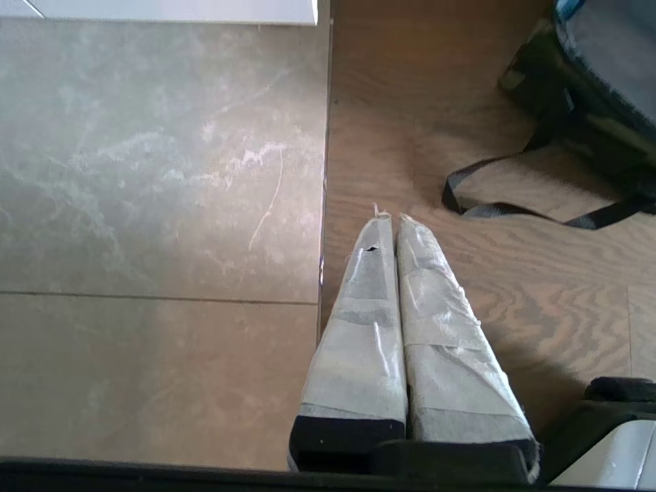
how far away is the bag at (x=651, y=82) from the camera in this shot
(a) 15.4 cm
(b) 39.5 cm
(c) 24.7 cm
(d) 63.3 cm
d
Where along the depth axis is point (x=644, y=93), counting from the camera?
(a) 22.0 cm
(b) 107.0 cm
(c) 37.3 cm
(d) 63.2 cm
d
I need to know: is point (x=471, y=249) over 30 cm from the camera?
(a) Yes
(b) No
a
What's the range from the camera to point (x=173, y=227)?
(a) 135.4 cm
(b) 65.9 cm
b
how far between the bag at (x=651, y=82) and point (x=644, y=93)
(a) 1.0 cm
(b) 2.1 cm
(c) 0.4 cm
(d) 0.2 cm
b
